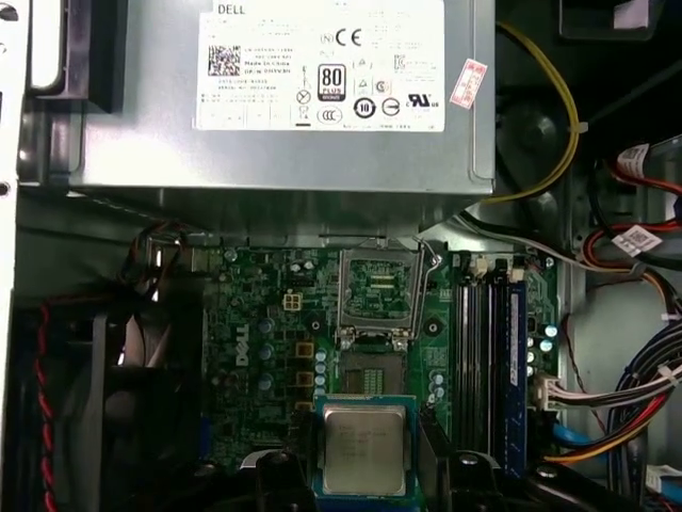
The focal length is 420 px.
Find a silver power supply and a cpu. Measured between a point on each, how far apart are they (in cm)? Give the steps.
Silver power supply: at (289, 96), depth: about 13.2 cm
Cpu: at (364, 446), depth: about 14.6 cm
Difference across the image: about 11.9 cm
Depth difference = 14.6 - 13.2 = 1.4 cm
Straight-line distance = sqrt(difference across the image^2 + depth difference^2) = sqrt(11.9^2 + 1.4^2) = 12.0 cm
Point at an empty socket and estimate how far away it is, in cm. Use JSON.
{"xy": [373, 378], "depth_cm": 26.9}
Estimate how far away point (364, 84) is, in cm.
13.2
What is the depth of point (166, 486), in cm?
9.3
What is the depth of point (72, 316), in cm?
13.3
